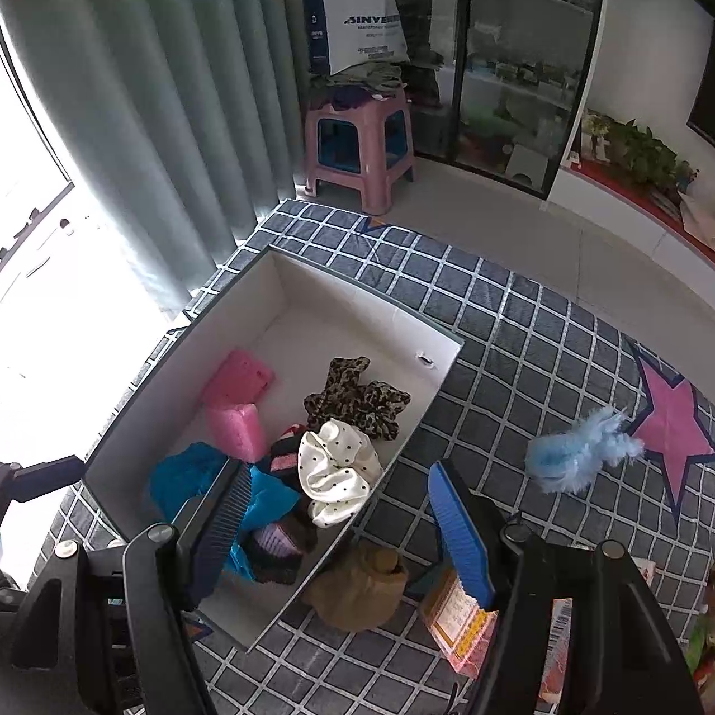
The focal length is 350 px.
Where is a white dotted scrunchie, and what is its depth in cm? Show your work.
Location: (336, 469)
Edge pixels: (321, 425), (353, 514)
Size in the image = sqrt((353 - 321)^2 + (514 - 425)^2) = 95 px
Physical size ≈ 7.0 cm
Distance from the camera = focal length * physical size / size in the image = 350 * 7.0 / 95 = 25.8 cm
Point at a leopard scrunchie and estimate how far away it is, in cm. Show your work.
Location: (355, 398)
Edge pixels: (322, 391), (408, 404)
Size in the image = sqrt((408 - 322)^2 + (404 - 391)^2) = 87 px
Physical size ≈ 7.9 cm
Distance from the camera = focal length * physical size / size in the image = 350 * 7.9 / 87 = 31.8 cm
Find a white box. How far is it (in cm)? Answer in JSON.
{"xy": [279, 284], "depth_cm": 35.3}
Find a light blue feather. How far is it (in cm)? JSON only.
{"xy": [579, 449], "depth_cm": 24.1}
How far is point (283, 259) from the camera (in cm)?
31.2
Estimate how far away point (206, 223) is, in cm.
93.0
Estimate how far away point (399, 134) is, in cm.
109.6
